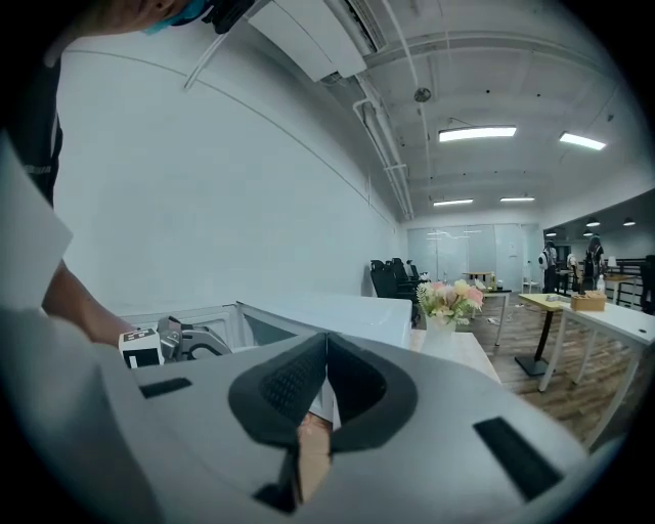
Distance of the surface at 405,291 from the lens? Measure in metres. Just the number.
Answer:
3.13
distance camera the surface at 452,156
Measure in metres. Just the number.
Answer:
2.75
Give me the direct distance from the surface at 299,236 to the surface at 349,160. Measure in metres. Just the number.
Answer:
1.54
